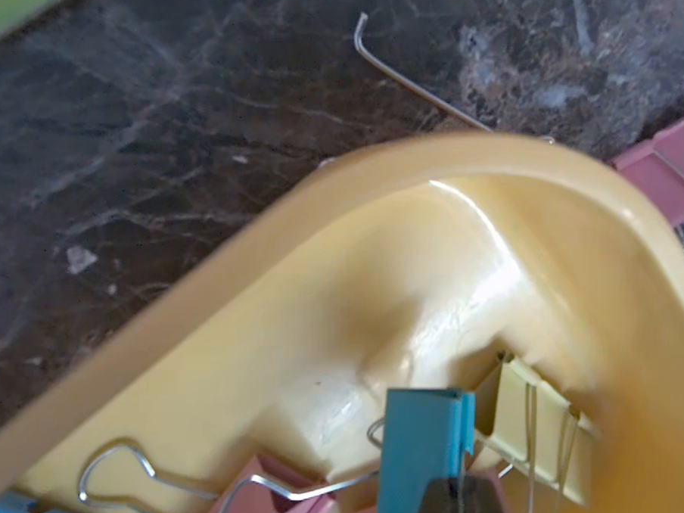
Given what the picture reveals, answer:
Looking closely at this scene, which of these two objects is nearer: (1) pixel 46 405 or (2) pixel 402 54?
(1) pixel 46 405

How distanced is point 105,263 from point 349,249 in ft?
0.187

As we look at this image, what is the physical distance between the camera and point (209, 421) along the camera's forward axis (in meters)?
0.152

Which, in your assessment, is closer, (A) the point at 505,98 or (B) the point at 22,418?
(B) the point at 22,418

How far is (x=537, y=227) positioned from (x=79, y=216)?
0.112m

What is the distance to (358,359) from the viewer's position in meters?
0.150

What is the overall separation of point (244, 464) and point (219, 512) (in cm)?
1.3

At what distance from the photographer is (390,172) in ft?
0.231

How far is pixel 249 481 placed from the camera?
0.507 feet

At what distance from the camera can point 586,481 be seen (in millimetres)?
161

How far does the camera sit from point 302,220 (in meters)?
0.073

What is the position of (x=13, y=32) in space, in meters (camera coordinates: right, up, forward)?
(-0.065, 0.044, 0.120)

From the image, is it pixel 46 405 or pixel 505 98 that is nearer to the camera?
pixel 46 405

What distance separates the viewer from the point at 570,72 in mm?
129

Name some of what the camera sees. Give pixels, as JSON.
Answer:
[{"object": "loose wire handle", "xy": [424, 92]}]

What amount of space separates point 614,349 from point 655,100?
72mm

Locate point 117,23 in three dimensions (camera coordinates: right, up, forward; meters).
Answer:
(-0.047, 0.048, 0.121)

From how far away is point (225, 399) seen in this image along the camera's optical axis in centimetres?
15.1
